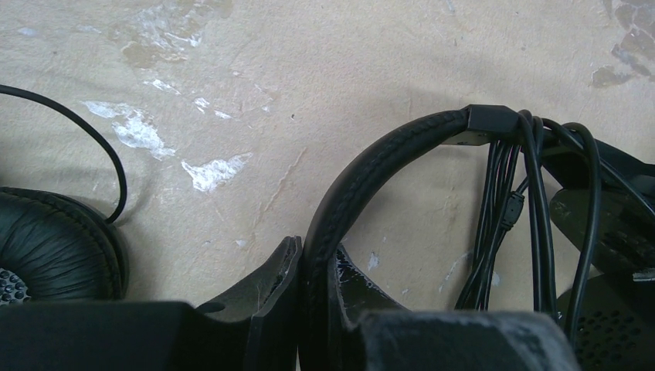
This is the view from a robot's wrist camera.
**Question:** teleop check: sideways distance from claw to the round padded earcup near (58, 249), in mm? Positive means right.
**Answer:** -79

